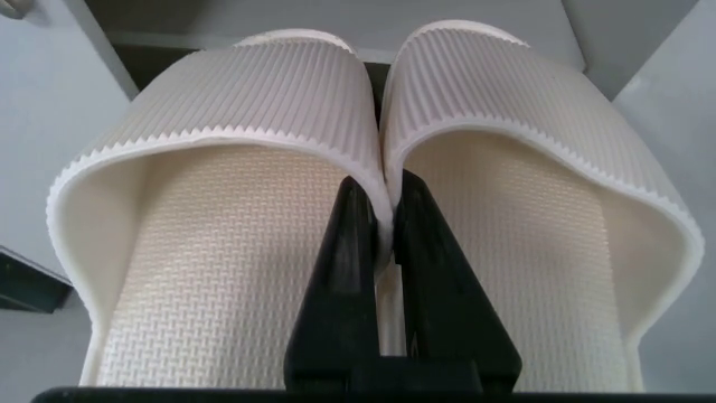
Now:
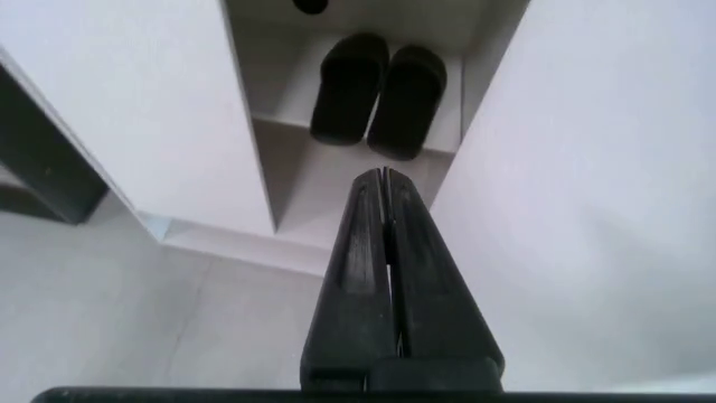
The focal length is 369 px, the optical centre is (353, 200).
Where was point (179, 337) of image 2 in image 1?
out of view
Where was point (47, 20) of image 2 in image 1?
out of view
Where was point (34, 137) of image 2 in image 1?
out of view
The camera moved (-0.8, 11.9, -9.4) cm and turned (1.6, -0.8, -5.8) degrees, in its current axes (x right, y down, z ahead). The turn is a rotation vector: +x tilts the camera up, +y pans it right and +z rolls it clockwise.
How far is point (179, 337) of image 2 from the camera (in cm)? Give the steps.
Match in image 1: out of view, so can't triangulate
Depth ≈ 80.1 cm
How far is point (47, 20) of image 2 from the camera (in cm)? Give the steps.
Match in image 1: out of view, so can't triangulate
Depth ≈ 32.6 cm
